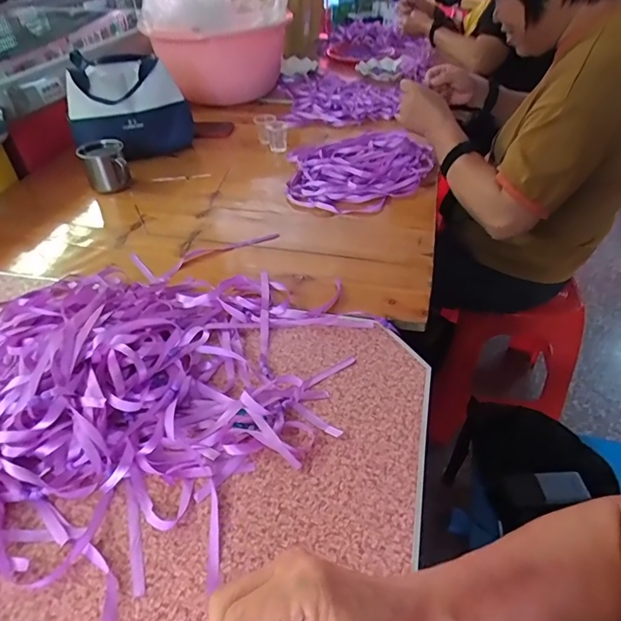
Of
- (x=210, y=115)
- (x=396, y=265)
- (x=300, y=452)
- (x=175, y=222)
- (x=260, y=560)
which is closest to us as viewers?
(x=260, y=560)

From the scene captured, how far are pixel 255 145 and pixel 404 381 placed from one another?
74.1cm

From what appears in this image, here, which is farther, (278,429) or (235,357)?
(235,357)

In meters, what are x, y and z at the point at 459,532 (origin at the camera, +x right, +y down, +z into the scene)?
(0.345, 0.515, 1.077)

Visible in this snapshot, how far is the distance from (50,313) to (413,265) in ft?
1.60

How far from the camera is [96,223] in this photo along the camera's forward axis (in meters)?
0.91

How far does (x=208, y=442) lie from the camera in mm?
468

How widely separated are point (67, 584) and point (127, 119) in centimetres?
86.8

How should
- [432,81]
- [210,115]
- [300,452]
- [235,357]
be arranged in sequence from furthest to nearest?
[210,115] → [432,81] → [235,357] → [300,452]

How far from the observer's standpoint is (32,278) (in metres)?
0.69

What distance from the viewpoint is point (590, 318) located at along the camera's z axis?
59.40 inches

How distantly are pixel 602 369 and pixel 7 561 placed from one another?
1504 millimetres

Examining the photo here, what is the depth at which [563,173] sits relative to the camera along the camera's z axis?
66.7cm

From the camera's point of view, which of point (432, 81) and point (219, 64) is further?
point (219, 64)

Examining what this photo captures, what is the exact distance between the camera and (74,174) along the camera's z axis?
98.1 cm

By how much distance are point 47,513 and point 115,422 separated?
0.10 metres

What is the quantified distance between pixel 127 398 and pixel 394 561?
0.30m

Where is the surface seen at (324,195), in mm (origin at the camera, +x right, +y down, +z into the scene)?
(25, -204, 827)

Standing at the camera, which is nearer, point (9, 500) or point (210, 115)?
point (9, 500)

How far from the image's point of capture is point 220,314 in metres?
0.61

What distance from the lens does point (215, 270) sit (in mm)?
705

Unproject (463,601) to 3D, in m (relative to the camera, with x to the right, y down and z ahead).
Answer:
(0.093, 0.177, 0.282)

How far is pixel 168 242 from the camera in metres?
0.76
